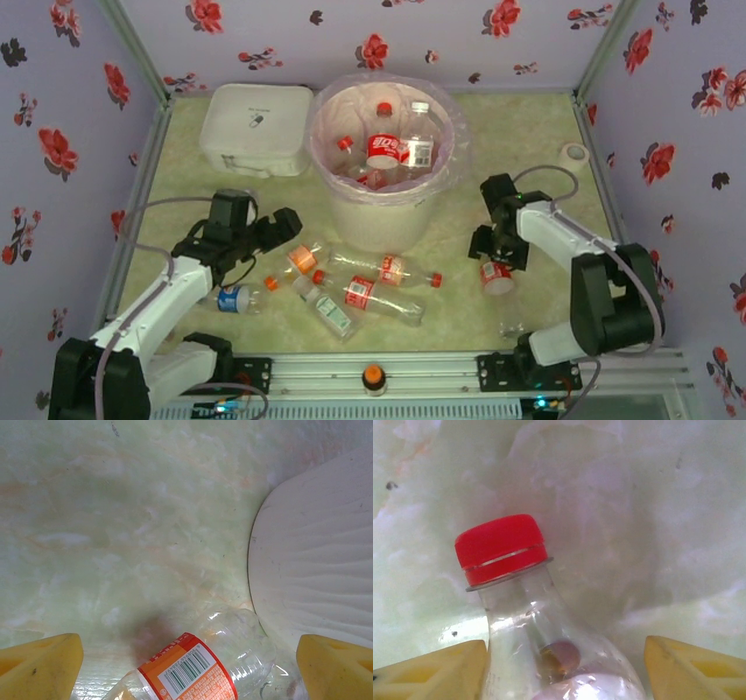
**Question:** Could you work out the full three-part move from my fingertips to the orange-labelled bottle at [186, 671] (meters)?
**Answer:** 0.001 left, then 0.051 down, then 0.016 forward

